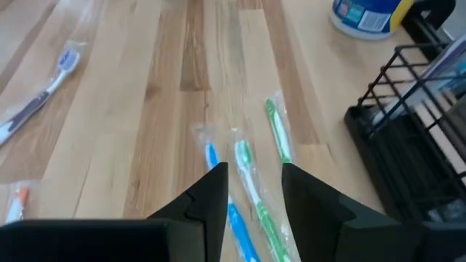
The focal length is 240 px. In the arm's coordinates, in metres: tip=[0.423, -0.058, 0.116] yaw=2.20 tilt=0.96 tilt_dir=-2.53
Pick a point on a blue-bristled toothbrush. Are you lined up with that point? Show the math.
Blue-bristled toothbrush: pixel (240, 229)
Going straight down, the gripper lands at: (241, 230)
Error right in the image ≈ -0.001 m
Error up in the image ≈ 0.001 m
Image right, in the arm's axes = (cos(yaw), sin(yaw)) = (cos(2.20), sin(2.20)) = (-0.589, 0.808)
Image up, in the arm's axes = (-sin(yaw), cos(yaw)) = (-0.808, -0.589)
Move = error right × image right + error up × image up = -0.001 × (-0.589, 0.808) + 0.001 × (-0.808, -0.589) = (0.000, -0.001) m
Goal = tip + move = (0.423, -0.058) + (0.000, -0.001) = (0.423, -0.059) m
Distance to move = √(0.000² + (-0.001)²) = 0.001 m
Lined up (within 0.02 m)? 0.001 < 0.02, so yes
